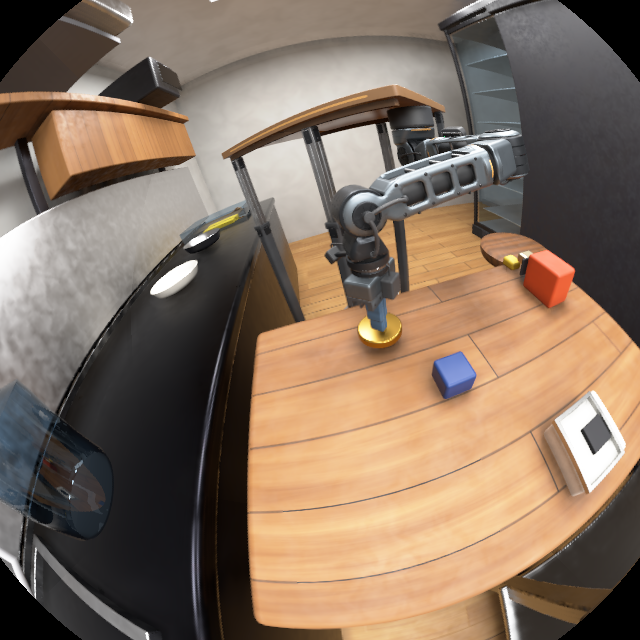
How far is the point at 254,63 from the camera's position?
1.771 meters

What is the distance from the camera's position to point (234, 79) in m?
1.886

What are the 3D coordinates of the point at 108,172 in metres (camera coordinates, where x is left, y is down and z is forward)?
(1.098, -0.766, 0.727)

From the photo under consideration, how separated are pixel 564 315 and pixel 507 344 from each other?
22.3 centimetres

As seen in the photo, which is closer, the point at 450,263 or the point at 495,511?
the point at 495,511

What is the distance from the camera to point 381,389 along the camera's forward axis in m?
0.408

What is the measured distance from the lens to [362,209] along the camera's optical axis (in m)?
0.283

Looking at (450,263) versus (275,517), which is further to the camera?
(450,263)

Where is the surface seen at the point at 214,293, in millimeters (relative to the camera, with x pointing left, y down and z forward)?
(370, -93, 784)

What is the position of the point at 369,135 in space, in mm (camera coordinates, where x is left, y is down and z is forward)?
(-695, -2590, 2631)

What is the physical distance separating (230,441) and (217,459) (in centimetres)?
9.8

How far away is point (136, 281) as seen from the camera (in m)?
1.049

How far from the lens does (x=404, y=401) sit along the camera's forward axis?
0.377 meters

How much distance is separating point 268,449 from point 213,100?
3.825 meters

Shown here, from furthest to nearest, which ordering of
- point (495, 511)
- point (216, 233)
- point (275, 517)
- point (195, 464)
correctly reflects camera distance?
point (216, 233), point (195, 464), point (275, 517), point (495, 511)

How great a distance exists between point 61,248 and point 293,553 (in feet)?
4.130

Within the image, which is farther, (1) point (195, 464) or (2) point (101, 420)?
(2) point (101, 420)

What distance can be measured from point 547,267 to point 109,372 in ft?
4.385

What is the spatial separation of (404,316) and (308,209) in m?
3.200

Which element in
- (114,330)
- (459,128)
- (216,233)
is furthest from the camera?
(216,233)

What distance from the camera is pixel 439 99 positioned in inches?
86.89

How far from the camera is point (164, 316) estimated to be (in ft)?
2.561

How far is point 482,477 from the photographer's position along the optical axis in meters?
0.236
